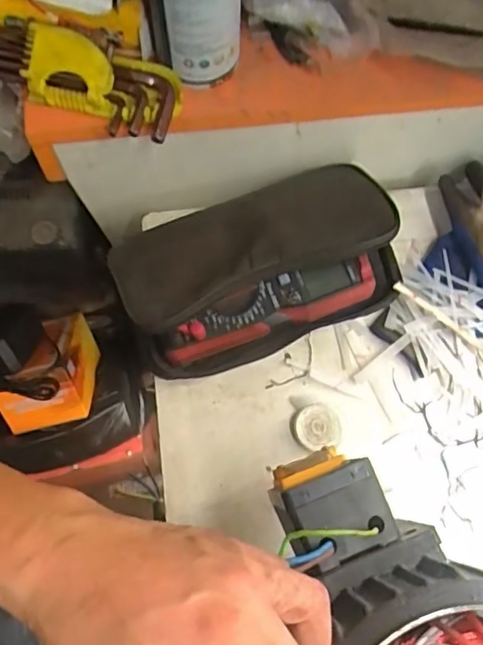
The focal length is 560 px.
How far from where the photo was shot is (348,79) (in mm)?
444

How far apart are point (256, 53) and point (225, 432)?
1.023 ft

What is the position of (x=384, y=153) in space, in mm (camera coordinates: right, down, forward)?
(132, -156, 521)

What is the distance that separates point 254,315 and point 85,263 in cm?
21.5

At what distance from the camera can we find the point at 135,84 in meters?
0.427

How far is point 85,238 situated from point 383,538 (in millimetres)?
400

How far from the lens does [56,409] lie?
69.7cm

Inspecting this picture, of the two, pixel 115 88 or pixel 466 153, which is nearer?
pixel 115 88

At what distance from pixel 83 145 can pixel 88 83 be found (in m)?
0.049

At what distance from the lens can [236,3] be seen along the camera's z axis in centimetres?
38.9

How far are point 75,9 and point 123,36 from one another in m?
0.039

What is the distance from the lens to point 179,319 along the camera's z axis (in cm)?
41.8

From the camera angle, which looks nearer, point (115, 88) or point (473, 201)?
point (115, 88)

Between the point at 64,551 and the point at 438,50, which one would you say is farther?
the point at 438,50

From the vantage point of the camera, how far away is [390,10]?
0.410 m

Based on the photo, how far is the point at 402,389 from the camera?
48.3 cm

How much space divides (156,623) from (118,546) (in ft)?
0.126

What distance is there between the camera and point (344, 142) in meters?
0.495

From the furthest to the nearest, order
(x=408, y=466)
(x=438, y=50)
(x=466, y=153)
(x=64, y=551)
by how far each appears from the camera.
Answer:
(x=466, y=153) → (x=408, y=466) → (x=438, y=50) → (x=64, y=551)

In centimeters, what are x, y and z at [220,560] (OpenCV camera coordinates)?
(-0.9, 9.9, 23.0)

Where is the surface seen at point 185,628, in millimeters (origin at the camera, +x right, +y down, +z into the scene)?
(-20, 112, 201)

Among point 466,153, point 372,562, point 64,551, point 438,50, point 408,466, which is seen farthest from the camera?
point 466,153

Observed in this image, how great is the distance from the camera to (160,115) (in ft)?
1.374
